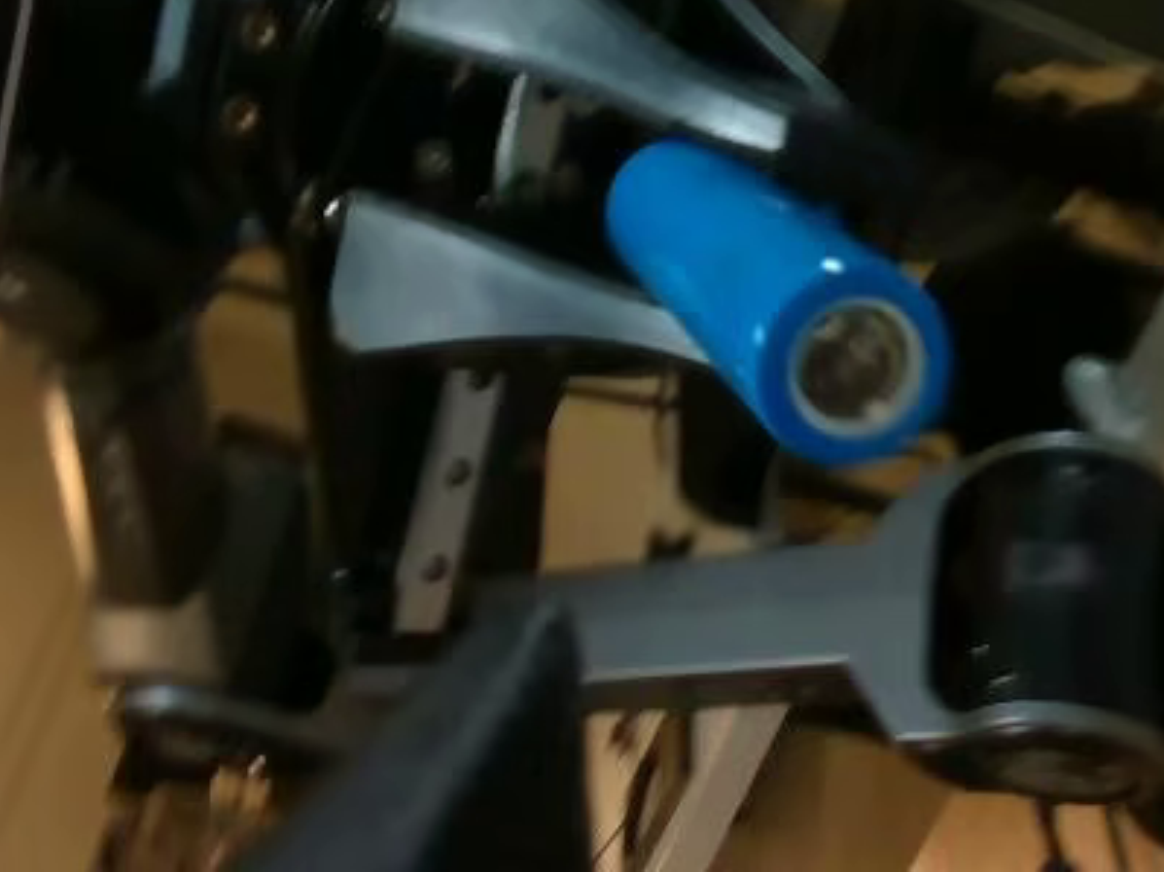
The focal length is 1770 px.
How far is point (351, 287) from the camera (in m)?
0.243
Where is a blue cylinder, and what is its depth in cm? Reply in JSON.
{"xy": [765, 287], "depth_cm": 17.3}
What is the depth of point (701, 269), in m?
0.185
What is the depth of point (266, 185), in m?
0.254
